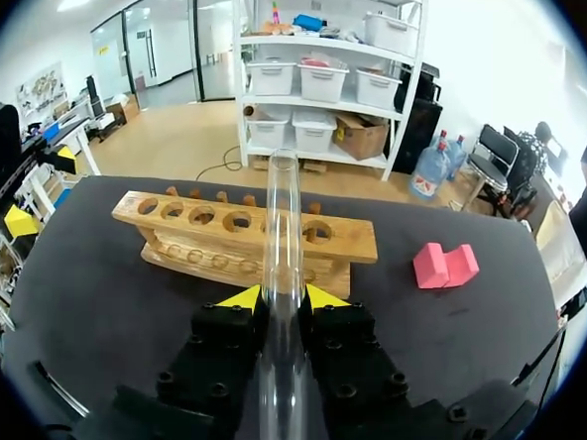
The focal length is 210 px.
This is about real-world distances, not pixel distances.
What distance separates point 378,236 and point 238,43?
4.315 ft

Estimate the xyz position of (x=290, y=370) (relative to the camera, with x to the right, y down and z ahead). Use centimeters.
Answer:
(-0.1, 7.1, 8.1)

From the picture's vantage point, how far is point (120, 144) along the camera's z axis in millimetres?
1958

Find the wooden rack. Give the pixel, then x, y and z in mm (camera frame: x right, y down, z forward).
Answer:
[234,236], at (-42, 12, 146)

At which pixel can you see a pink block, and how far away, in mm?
(443, 266), 186 mm

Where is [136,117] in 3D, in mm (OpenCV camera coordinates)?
(-2746, -1762, 2561)

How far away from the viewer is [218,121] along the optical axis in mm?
2243

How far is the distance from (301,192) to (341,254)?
177 millimetres

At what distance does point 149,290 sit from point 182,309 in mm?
51

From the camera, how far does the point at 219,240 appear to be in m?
0.147

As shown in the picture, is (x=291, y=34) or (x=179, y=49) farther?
(x=179, y=49)

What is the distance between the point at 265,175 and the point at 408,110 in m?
1.156

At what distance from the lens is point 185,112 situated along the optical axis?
2.495 m

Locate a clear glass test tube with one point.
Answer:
[284,229]

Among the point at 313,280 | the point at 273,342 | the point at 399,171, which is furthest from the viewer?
the point at 399,171

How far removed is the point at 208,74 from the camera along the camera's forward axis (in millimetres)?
2535

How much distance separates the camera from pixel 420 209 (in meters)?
0.298

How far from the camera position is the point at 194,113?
2.447m

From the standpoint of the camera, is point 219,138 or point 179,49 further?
point 179,49

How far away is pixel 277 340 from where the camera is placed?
0.089m
